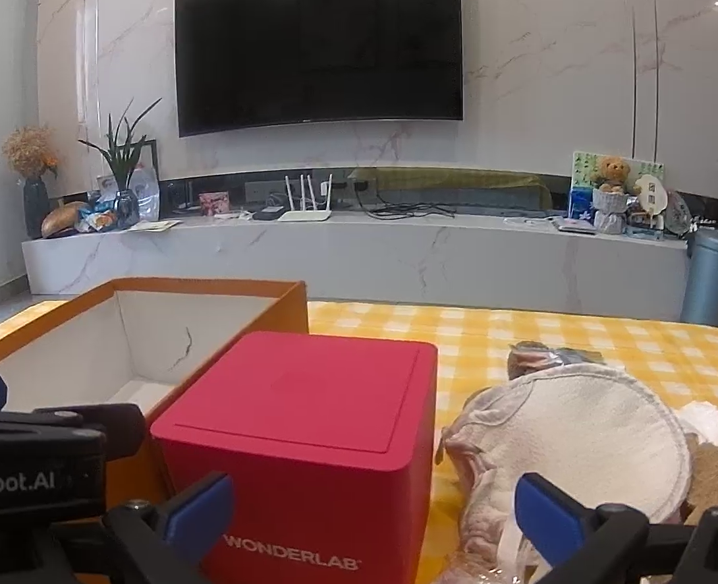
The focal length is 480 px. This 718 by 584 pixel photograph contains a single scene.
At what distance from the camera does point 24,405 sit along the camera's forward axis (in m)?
0.35

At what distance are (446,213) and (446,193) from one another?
10.3 cm

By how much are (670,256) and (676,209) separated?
0.919 feet

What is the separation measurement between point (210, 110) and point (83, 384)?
6.328 feet

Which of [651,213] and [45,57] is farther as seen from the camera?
[45,57]

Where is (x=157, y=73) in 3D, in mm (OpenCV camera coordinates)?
(-995, -1120, 2161)

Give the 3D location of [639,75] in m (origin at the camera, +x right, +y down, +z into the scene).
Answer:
(1.141, -0.954, 1.690)

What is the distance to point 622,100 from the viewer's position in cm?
174.5

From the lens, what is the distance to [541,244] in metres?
1.76

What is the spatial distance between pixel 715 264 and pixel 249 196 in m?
1.97

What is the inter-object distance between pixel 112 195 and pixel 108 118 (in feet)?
1.41

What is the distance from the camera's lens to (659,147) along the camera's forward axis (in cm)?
175.8

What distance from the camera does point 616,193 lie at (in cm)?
170.7

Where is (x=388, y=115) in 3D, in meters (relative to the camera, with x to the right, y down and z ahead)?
(0.115, -0.719, 1.922)

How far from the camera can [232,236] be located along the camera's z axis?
2064mm

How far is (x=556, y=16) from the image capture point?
1703 mm

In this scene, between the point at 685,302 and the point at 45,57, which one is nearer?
the point at 685,302

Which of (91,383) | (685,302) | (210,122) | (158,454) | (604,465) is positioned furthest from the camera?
(210,122)

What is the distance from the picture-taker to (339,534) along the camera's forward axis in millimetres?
199

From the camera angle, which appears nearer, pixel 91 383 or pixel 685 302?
pixel 91 383

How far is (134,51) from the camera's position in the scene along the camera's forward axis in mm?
2151

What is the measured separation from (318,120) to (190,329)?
1.71m

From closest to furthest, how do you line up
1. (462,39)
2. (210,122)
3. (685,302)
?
1. (685,302)
2. (462,39)
3. (210,122)
